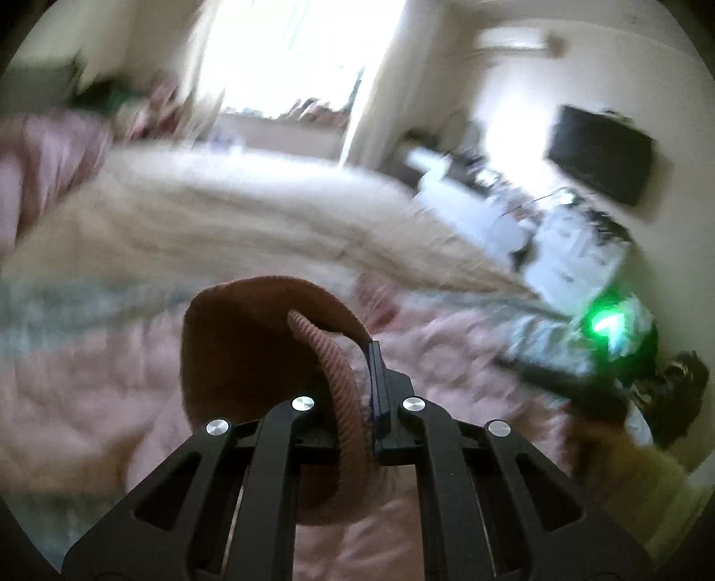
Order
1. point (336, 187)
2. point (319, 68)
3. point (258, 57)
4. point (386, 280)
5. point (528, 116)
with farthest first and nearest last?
point (319, 68)
point (258, 57)
point (528, 116)
point (336, 187)
point (386, 280)

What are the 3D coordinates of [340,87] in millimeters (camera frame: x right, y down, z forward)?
(-181, -2258, 2567)

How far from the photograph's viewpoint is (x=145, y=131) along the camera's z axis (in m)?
1.110

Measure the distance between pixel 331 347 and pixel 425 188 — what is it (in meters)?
2.301

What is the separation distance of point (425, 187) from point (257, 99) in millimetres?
1809

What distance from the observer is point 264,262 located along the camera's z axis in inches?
19.86

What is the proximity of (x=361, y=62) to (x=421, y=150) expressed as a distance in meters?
1.392

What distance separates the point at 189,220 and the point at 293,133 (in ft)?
6.896

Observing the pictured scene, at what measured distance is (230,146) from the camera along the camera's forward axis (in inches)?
72.68

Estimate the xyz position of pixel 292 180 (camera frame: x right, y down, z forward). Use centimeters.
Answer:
(-25.4, -41.7, 102.7)

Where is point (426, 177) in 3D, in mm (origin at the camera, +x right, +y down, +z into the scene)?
(590, -907, 2154)

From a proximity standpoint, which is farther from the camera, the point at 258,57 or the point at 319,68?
the point at 319,68

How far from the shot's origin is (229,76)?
1563 mm

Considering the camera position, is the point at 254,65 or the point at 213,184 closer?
the point at 213,184

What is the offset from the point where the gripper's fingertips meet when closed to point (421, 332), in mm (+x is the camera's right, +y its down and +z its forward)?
(99, 37, 275)

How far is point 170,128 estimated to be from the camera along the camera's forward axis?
1.431 metres

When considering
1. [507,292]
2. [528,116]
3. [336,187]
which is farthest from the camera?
[528,116]

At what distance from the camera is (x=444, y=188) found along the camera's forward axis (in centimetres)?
196.8

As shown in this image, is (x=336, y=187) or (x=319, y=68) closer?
(x=336, y=187)

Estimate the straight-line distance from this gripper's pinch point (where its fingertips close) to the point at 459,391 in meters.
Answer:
0.255

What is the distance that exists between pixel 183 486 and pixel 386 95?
278.5 centimetres

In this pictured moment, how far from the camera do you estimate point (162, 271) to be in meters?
0.385

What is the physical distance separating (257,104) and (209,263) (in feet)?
7.939

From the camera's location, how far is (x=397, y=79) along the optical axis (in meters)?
2.052

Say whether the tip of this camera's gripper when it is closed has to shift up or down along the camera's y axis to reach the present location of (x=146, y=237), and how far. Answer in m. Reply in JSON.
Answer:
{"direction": "up", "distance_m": 0.133}

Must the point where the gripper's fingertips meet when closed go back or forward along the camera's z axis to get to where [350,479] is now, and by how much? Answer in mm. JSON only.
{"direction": "back", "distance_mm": 61}

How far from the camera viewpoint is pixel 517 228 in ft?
4.635
